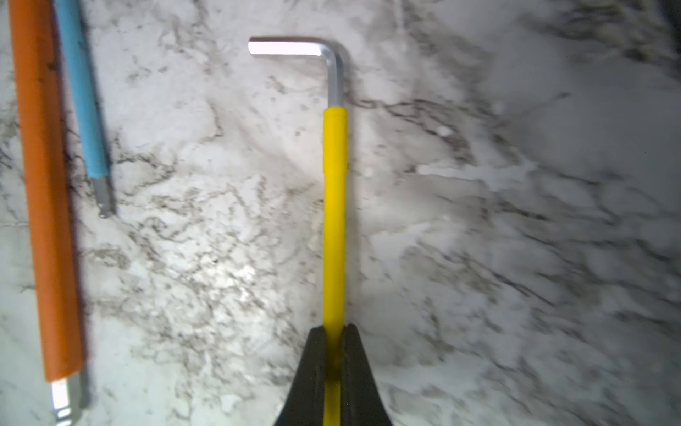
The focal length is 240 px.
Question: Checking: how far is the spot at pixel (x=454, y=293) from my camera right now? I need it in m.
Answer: ~0.103 m

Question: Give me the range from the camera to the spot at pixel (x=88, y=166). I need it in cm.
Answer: ~10.3 cm

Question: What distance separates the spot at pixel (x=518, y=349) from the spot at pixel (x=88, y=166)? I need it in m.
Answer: ~0.200 m

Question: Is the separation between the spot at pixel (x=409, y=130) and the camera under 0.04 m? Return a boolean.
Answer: false

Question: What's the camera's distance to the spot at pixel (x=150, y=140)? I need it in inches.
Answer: ~4.2 in

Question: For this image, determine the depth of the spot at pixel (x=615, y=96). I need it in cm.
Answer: ~9.8 cm

